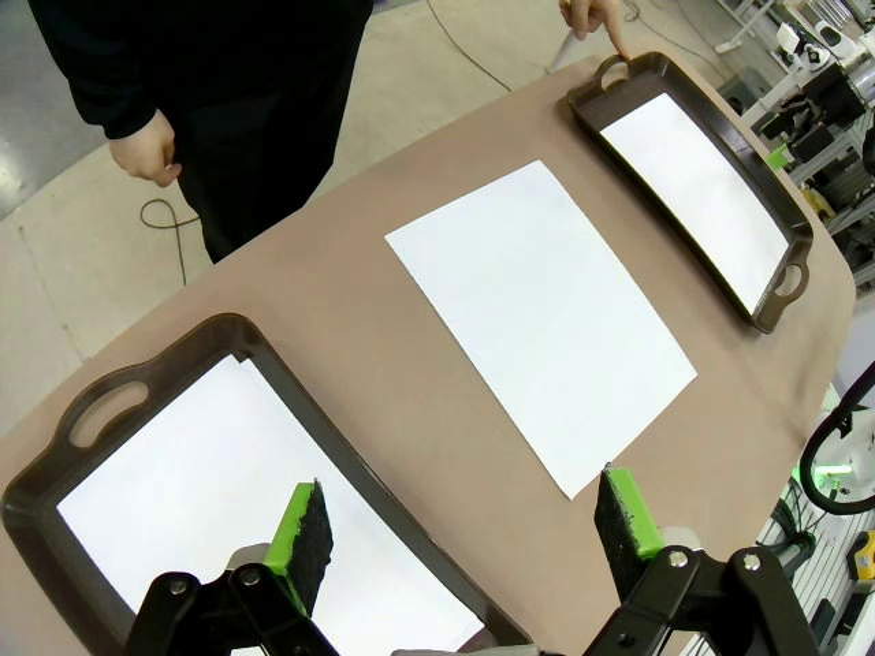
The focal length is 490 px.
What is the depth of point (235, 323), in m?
0.37
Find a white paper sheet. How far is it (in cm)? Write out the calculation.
Position in the image: (542, 306)
Opposite edges: (466, 197), (634, 438)
Size in pixels = sqrt((634 - 466)^2 + (438 - 197)^2) = 294 px
Physical size ≈ 29.4 cm
Distance = focal length * physical size / size in pixels = 490 * 29.4 / 294 = 49.0 cm
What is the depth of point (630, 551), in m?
0.10
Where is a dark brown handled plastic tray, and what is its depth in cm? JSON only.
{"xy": [74, 584], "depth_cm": 28.7}
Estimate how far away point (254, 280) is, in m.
0.41
